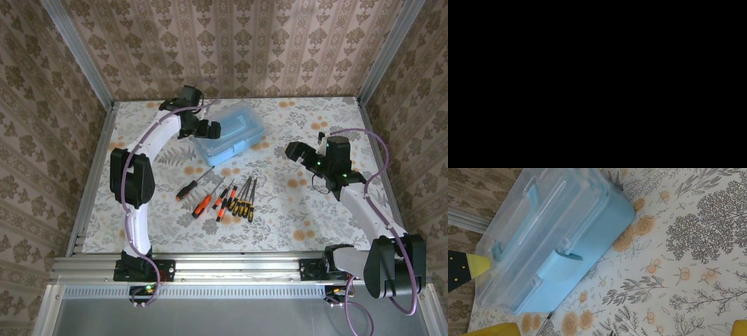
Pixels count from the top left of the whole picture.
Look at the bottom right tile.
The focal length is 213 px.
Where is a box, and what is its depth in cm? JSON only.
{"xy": [552, 224], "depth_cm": 27.3}
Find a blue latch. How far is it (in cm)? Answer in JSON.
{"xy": [557, 263], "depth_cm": 29.4}
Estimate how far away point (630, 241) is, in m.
0.320
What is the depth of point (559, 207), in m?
0.264
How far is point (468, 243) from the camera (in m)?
0.787
